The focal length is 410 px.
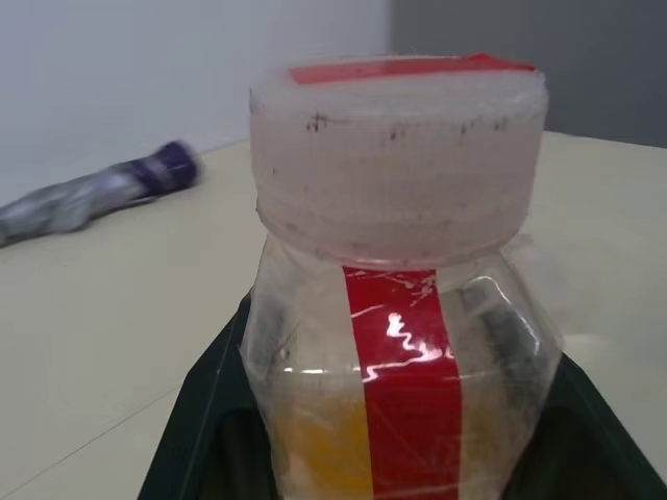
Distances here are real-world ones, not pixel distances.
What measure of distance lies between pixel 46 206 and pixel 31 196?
0.071ft

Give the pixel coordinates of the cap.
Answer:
[397, 155]

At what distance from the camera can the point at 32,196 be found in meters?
0.404

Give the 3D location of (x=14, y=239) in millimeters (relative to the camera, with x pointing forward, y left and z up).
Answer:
(389, 309, 12)

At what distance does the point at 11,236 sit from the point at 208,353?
43.0 centimetres

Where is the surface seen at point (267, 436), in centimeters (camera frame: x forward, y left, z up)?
(6.2, 1.0, -2.8)

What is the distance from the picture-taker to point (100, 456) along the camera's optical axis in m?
0.205

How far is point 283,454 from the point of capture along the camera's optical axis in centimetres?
6.3

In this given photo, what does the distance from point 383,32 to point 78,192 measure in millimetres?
671

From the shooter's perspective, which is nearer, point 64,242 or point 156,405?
point 156,405

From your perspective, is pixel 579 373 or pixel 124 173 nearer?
pixel 579 373

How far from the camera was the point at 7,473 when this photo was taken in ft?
0.657

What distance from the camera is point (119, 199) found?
0.442 meters

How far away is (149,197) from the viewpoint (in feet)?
1.538

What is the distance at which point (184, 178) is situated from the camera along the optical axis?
49.4cm

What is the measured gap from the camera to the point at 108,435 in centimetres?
21.6

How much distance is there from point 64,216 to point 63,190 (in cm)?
3.1

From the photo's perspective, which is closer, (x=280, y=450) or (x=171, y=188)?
(x=280, y=450)
